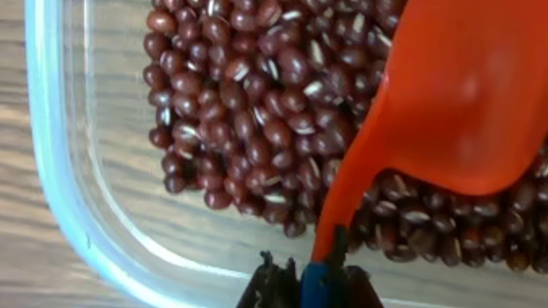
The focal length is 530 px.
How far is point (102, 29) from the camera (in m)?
0.18
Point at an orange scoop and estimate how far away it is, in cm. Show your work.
Position in the image: (462, 114)
Edge pixels: (382, 85), (537, 150)
Span in the image = sqrt((537 - 382)**2 + (150 - 85)**2) = 168 px
Real span ~ 3.8 cm
Distance from the camera = focal length * real span / span in the image = 530 * 3.8 / 168 = 12.0 cm
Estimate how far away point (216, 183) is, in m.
0.14
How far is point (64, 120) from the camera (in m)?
0.19
